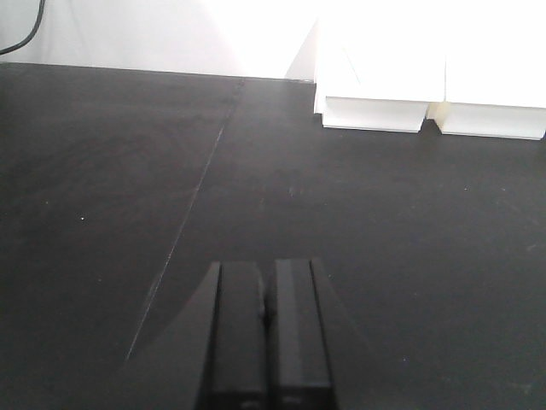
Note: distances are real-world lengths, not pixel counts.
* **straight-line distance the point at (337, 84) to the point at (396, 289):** 29.6 cm
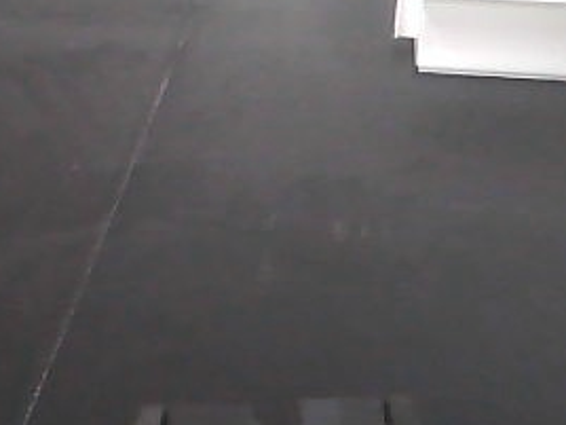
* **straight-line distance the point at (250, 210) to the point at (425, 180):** 8.4 cm
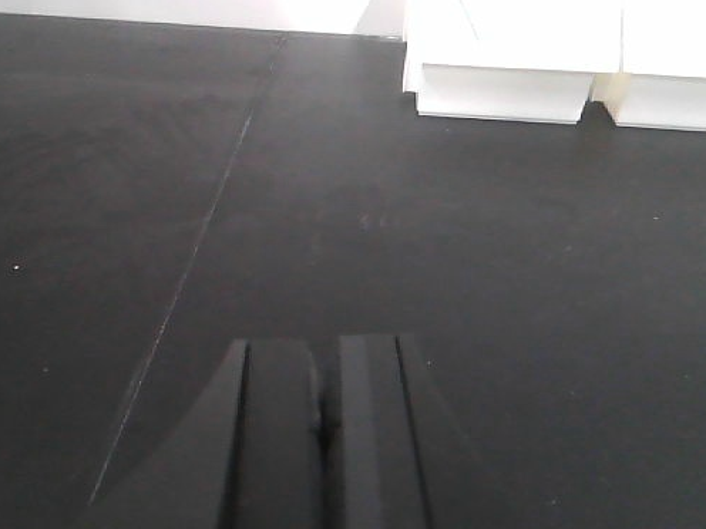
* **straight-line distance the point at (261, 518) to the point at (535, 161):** 47.0 cm
